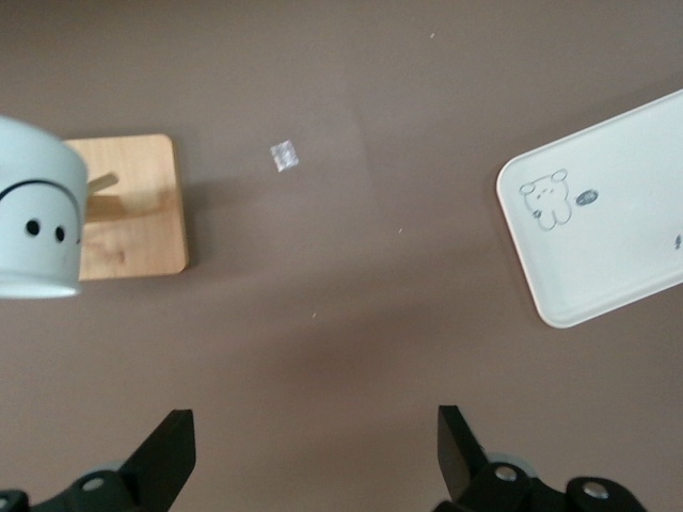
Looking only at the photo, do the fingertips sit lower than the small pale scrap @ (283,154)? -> Yes
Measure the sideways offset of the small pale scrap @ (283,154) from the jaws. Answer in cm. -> Left 6.2 cm
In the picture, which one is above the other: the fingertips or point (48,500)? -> The fingertips
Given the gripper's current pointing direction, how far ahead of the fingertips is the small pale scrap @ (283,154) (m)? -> 0.332 m
